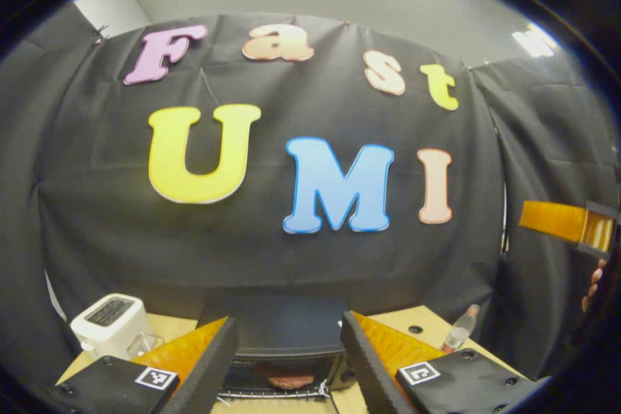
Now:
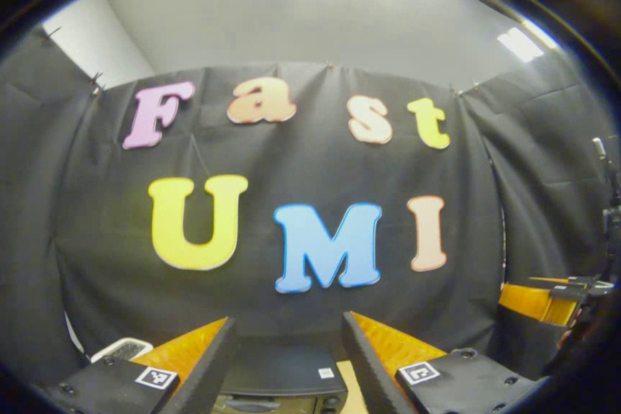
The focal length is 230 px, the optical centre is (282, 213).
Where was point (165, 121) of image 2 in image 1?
[173, 57]
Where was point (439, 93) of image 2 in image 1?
[450, 63]
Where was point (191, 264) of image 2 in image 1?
[191, 197]
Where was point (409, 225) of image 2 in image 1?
[419, 174]
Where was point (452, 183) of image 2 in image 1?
[459, 144]
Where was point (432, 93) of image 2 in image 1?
[444, 62]
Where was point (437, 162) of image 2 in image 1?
[446, 122]
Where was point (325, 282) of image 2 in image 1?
[335, 224]
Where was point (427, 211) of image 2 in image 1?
[435, 164]
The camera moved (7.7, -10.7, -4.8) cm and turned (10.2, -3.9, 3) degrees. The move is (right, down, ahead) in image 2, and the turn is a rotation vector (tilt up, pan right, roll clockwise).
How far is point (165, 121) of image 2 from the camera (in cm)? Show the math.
Match in image 1: (173, 57)
Lens distortion: too large to triangulate
Depth by eye ≈ 78.4 cm
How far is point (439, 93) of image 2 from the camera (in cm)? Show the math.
Match in image 1: (450, 63)
Lens distortion: too large to triangulate
Depth by eye ≈ 86.0 cm
